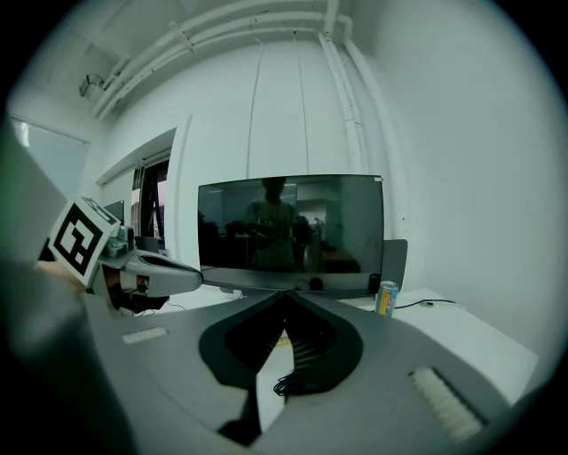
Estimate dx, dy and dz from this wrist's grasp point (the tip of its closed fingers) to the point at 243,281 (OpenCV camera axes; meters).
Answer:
(-0.131, 0.132, 0.303)

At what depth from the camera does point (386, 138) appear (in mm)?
497

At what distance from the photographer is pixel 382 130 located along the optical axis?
510 millimetres

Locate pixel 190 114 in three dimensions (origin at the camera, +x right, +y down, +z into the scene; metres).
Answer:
(-0.669, -0.777, 0.656)

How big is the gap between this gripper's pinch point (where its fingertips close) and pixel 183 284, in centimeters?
12.3

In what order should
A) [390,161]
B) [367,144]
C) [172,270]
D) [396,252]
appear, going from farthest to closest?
[367,144], [390,161], [396,252], [172,270]

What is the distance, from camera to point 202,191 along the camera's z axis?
42.5 centimetres

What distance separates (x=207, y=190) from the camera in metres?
0.422

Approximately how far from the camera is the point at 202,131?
0.658 meters

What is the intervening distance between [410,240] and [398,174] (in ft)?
0.982

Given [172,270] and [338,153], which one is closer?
[172,270]

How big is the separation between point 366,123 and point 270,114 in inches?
20.79

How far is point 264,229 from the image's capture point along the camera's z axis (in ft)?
1.293

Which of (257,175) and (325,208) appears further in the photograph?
(257,175)

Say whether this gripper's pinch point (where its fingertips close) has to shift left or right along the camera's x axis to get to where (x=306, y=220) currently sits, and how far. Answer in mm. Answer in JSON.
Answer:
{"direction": "right", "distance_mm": 66}

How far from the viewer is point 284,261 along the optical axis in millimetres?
388

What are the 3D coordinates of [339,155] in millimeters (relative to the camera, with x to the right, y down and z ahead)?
(264, -343, 588)

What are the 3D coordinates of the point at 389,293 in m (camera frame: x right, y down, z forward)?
(0.278, 0.185, 0.284)

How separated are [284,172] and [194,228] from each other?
1.874 ft

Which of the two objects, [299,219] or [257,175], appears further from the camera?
[257,175]

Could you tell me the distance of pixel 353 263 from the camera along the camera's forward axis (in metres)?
0.358

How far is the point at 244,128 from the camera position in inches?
24.87

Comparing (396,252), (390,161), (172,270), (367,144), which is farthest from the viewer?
(367,144)

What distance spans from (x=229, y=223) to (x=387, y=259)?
0.597 m

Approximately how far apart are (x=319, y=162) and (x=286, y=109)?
14.73 inches

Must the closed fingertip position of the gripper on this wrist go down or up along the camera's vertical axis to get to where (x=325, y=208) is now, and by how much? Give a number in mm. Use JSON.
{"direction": "up", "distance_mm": 100}

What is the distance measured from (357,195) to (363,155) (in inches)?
11.00
